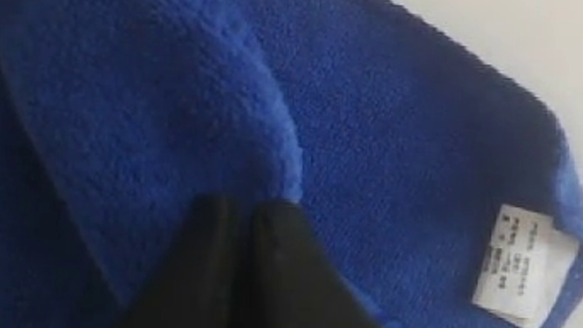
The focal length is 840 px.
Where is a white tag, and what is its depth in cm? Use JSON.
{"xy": [524, 264], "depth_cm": 20.5}
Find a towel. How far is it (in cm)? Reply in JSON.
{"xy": [126, 45], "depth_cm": 13.0}
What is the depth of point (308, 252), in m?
0.099
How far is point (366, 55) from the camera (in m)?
0.214
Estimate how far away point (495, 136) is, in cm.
21.0
